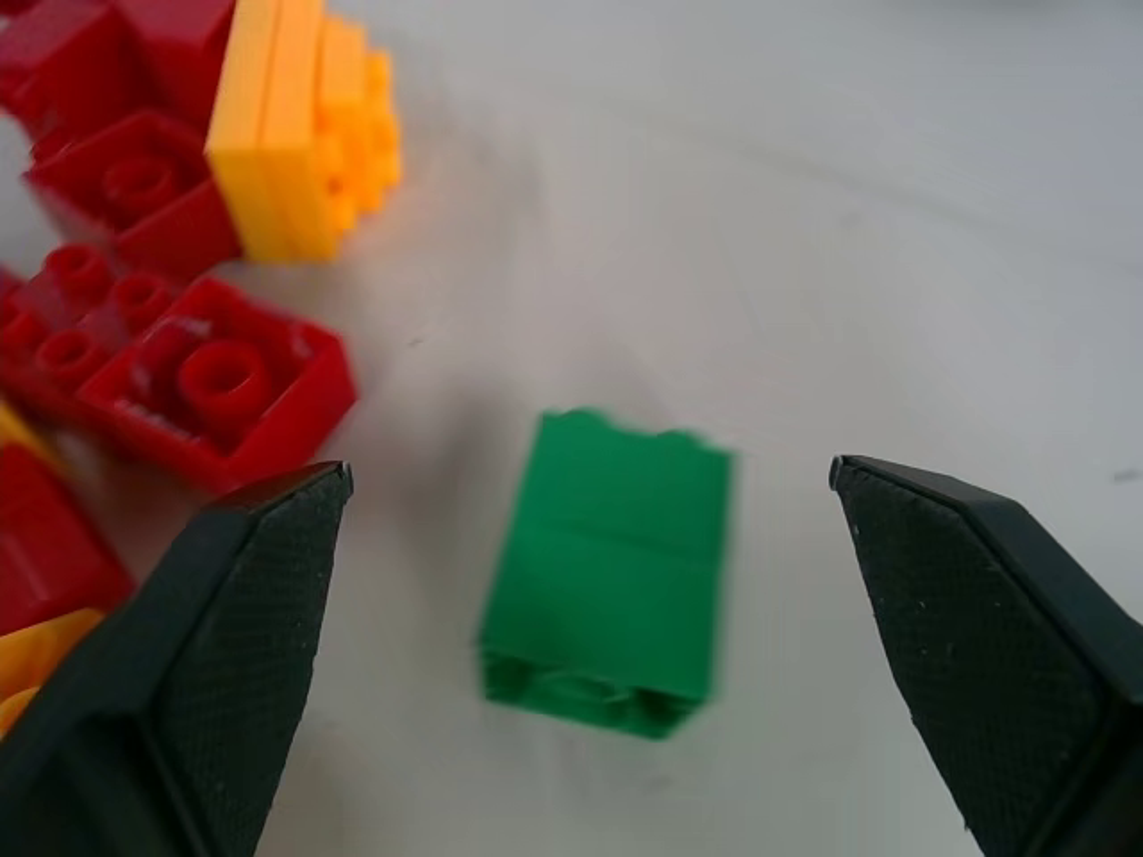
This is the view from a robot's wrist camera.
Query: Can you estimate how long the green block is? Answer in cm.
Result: approx. 5.0 centimetres
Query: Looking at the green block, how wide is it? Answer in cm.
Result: approx. 3.5 centimetres
